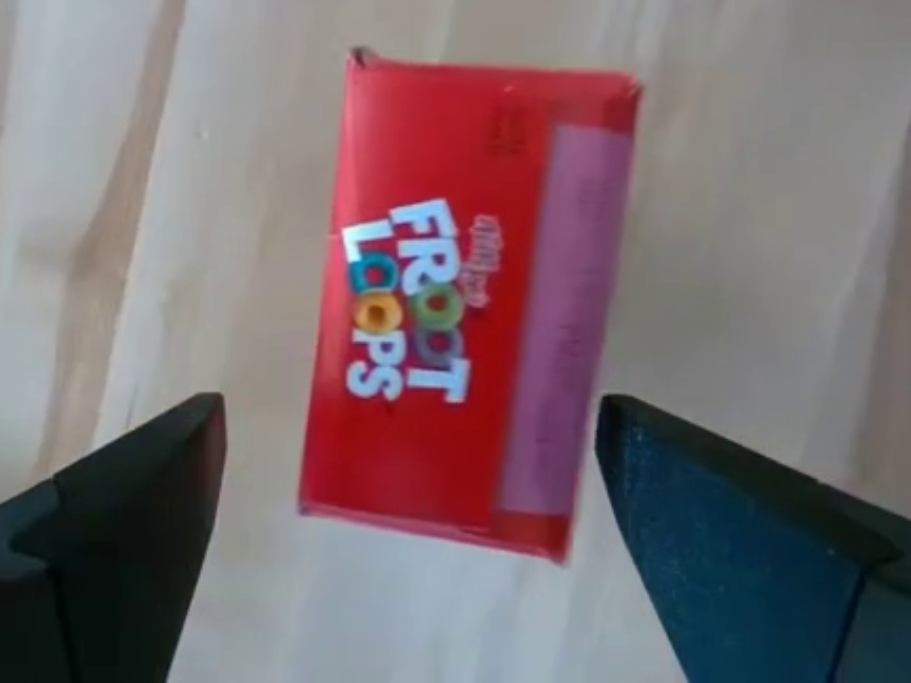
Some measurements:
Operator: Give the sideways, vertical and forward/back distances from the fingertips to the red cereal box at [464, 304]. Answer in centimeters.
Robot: Head 0 cm to the right, 2 cm up and 1 cm back.
